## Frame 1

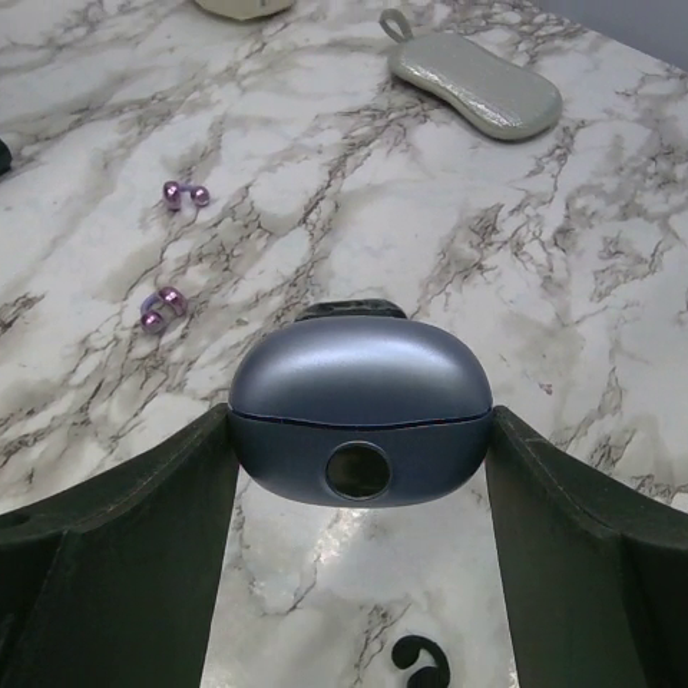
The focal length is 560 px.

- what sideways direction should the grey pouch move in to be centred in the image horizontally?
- left
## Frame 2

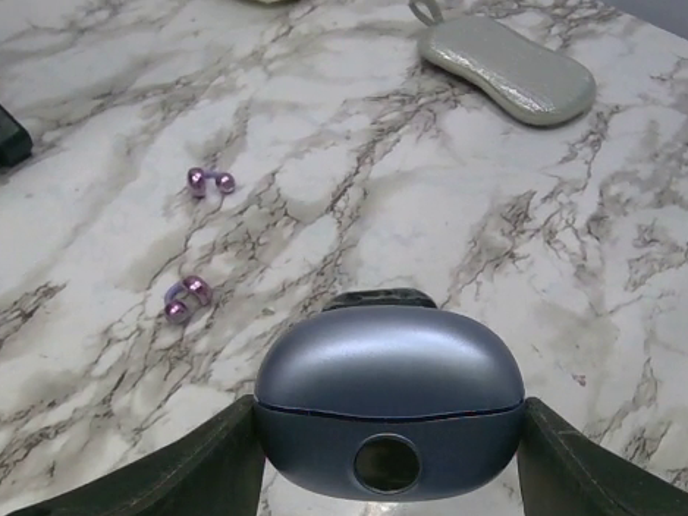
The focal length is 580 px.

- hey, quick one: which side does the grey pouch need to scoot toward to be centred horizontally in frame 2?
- left
